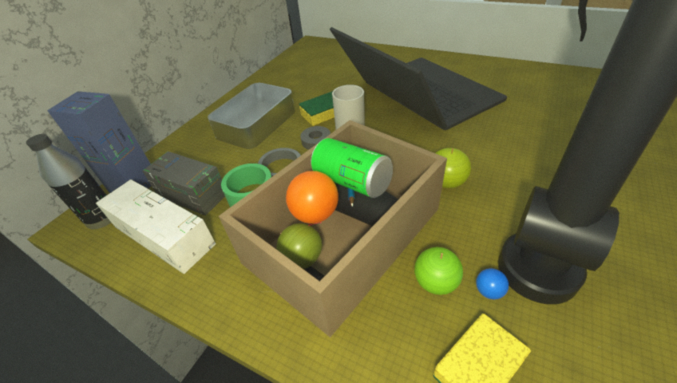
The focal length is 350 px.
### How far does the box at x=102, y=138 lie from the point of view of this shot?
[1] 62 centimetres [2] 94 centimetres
1

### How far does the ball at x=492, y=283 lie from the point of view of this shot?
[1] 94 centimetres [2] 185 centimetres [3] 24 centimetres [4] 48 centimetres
4

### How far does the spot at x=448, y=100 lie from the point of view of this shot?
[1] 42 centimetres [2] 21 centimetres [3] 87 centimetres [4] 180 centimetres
3

